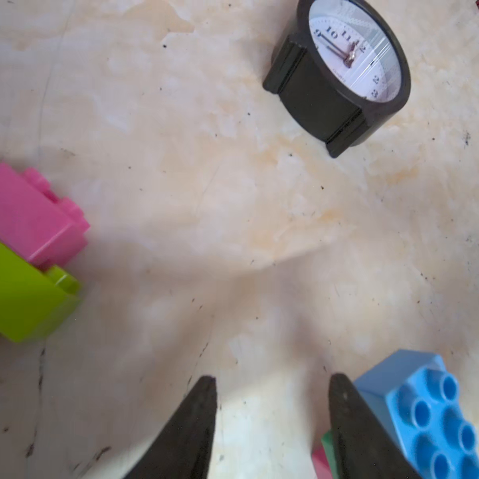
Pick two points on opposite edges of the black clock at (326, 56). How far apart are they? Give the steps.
Physical size: about 9.0 cm
Edges: (291, 20), (387, 119)
Size in the image = sqrt((387 - 291)^2 + (119 - 20)^2) = 138 px
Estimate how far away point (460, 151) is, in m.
0.299
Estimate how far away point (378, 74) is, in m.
0.215
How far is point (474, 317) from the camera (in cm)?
23.9
